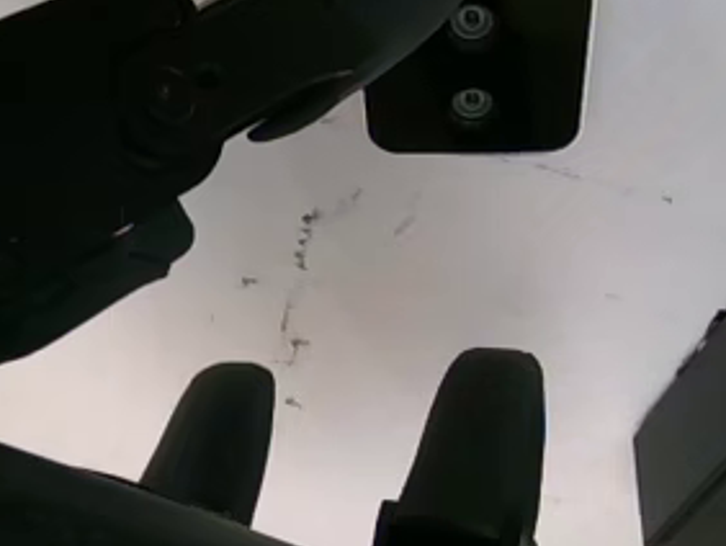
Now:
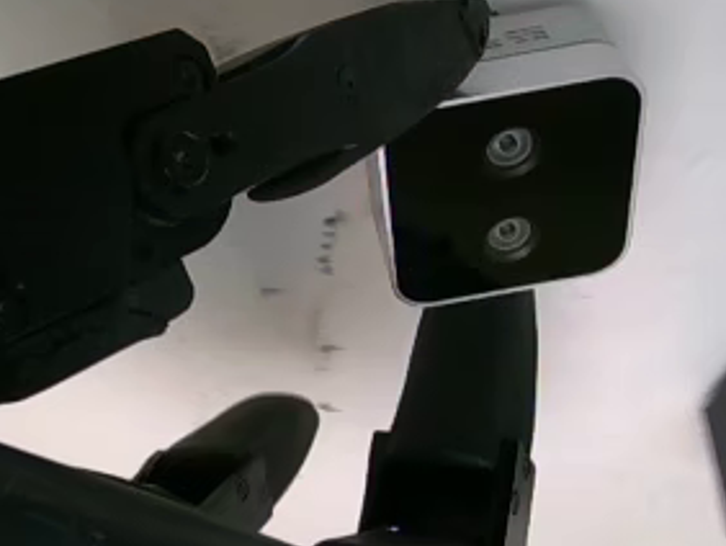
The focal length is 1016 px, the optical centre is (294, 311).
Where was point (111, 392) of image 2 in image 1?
[98, 368]
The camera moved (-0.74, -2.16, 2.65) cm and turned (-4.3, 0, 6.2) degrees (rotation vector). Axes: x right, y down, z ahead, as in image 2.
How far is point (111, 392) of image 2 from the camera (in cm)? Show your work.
Same point in image 1: (98, 368)
Lens distortion: small
Without the rotation = (98, 368) rotated by (4.3, 0, -6.2) degrees = (102, 313)
Shift in y = 313 - 392 = -79 px
Pixels from centre = 313 - 311 = 2 px
Depth = (focal length * move down - pixels from centre * move ahead) / shift = (1016 * (-2.16) - 2 * 2.65) / (-79) = (-2194.56 - 5.3) / (-79) = -2199.86 / (-79) = 27.8 cm
